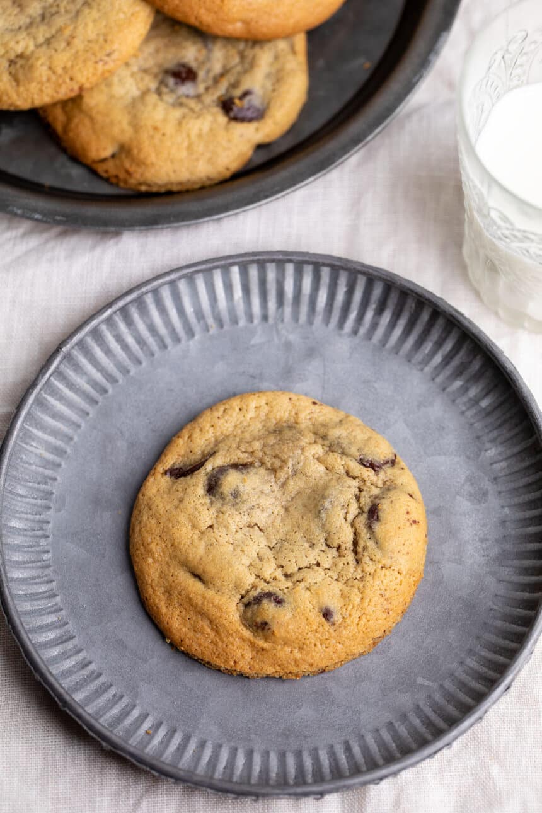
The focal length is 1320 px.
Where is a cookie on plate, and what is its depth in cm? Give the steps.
Pixel: (276, 536)
Edges: (132, 553), (425, 518)
Size in pixels = sqrt((425 - 132)^2 + (553 - 518)^2) = 295 px
Actual size: about 9.3 cm
Distance = focal length * actual size / size in pixels = 1320 * 9.3 / 295 = 41.6 cm
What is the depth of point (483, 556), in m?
0.431
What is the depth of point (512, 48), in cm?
44.8
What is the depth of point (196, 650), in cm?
41.4
